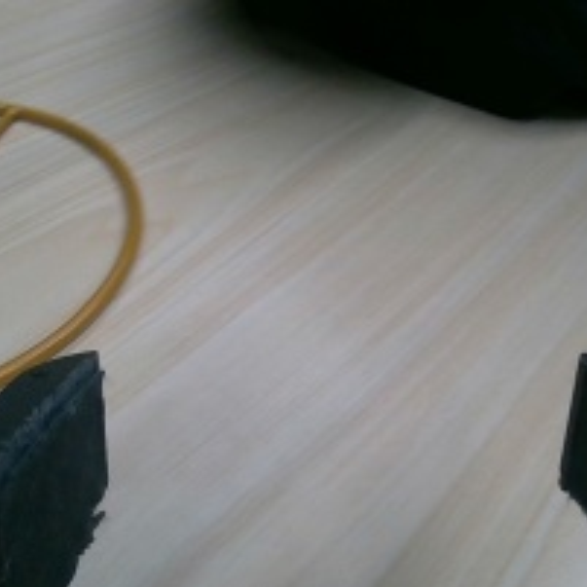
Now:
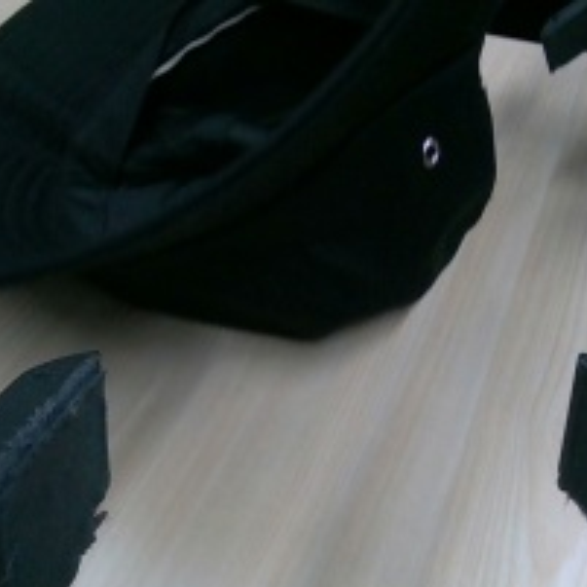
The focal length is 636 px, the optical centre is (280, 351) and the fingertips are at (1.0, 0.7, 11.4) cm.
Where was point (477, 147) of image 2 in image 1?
out of view
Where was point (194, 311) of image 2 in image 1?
[406, 72]
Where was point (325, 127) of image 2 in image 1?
out of view
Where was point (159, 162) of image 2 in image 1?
out of view
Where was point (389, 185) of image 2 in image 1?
out of view
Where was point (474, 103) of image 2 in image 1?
out of view
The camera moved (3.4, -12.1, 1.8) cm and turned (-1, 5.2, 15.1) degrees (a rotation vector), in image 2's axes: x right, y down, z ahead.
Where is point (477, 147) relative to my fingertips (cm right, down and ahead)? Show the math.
Match in image 1: out of view, so can't triangulate
Depth by eye ≈ 24.7 cm
Right of the camera = (x − centre x) × depth / focal length = (477 − 280) × 24.7 / 636 = 7.7 cm
Down from the camera = (y − centre y) × depth / focal length = (147 − 351) × 24.7 / 636 = -7.9 cm
Offset = (right, down, depth) − fingertips = (7.7, -7.9, 24.7) − (1.0, 0.7, 11.4) = (6.7, -8.6, 13.3) cm
Would the fingertips close on that exact spot? no
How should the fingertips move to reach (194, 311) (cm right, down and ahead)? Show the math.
Match in image 1: (406, 72)
Lens distortion: small
Corrected for the turn = (406, 72) rotated by (1, -5.2, -15.1) degrees = (270, 45)
Shift in y = 45 − 311 = -266 px
Pixels from centre = 45 − 351 = -306 px
Depth = (focal length × move down − pixels from centre × move ahead) / shift = (636 × (-12.1) − (-306) × 1.8) / (-266) = (-7695.6 − (-550.8)) / (-266) = -7144.8 / (-266) = 26.9 cm
Right of the camera = (x − centre x) × depth / focal length = (194 − 280) × 26.9 / 636 = -3.6 cm
Down from the camera = (y − centre y) × depth / focal length = (311 − 351) × 26.9 / 636 = -1.7 cm
Offset = (right, down, depth) − fingertips = (-3.6, -1.7, 26.9) − (1.0, 0.7, 11.4) = (-4.6, -2.4, 15.5) cm
Would the fingertips close on that exact spot? no
